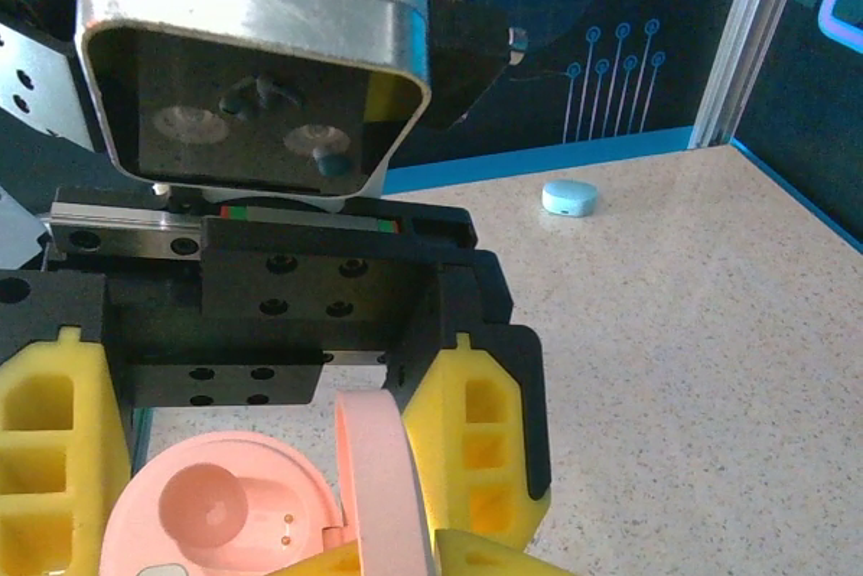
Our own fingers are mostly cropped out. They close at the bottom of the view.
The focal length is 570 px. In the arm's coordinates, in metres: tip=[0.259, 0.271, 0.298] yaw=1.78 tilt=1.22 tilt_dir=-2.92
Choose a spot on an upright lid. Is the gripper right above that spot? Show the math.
Upright lid: at (384, 518)
Going straight down, the gripper lands at: (411, 560)
Error right in the picture ≈ -0.002 m
Error up in the picture ≈ -0.007 m (measured parallel to the ground, though from here the point appears above the landing spot)
Picture right, in the arm's axes = (cos(yaw), sin(yaw)) = (cos(1.78), sin(1.78)) = (-0.208, 0.978)
Picture up, in the arm's axes = (-sin(yaw), cos(yaw)) = (-0.978, -0.208)
Move = error right × picture right + error up × picture up = -0.002 × (-0.208, 0.978) + (-0.007) × (-0.978, -0.208) = (0.007, 0.000) m
Target = tip + move = (0.259, 0.271) + (0.007, 0.000) = (0.266, 0.271) m
Length of the move = √(0.007² + 0.000²) = 0.007 m
Lined up (within 0.02 m)? 0.007 < 0.02, so yes
